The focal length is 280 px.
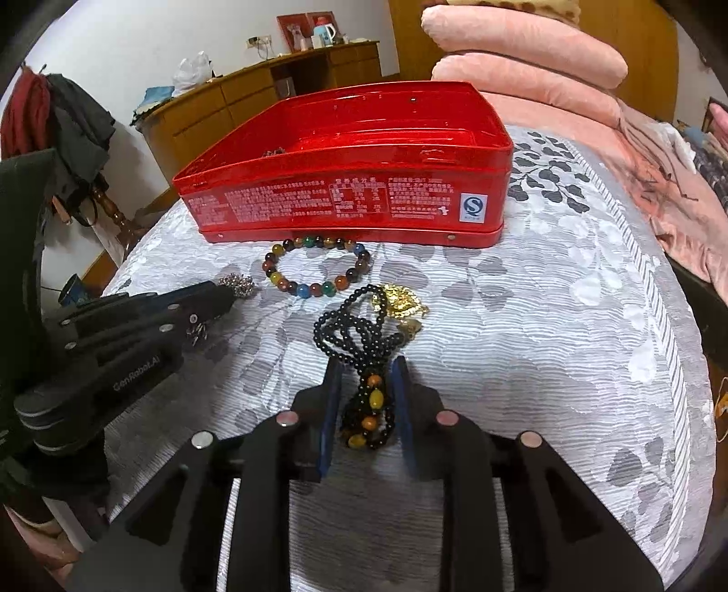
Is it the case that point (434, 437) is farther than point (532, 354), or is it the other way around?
point (532, 354)

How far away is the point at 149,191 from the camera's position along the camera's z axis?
4.382 ft

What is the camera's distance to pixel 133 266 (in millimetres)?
229

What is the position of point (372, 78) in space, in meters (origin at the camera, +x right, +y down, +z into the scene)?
(0.067, -2.072, 2.028)

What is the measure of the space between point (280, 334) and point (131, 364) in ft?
0.278

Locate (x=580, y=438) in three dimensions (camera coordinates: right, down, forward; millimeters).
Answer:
(96, 63, 86)

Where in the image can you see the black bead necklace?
[359,332]

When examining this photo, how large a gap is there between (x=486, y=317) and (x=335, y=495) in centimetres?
11.1

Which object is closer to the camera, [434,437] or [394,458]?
[434,437]

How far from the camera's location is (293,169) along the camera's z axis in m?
0.147

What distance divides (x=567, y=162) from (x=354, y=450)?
337 mm

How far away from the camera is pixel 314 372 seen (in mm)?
133

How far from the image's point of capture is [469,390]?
0.114 metres

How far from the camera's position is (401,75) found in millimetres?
2945

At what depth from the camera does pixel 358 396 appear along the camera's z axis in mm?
108

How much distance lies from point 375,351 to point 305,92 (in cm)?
238.8

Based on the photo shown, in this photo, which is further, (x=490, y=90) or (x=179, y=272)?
(x=490, y=90)

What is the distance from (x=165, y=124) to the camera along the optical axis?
92.9 cm
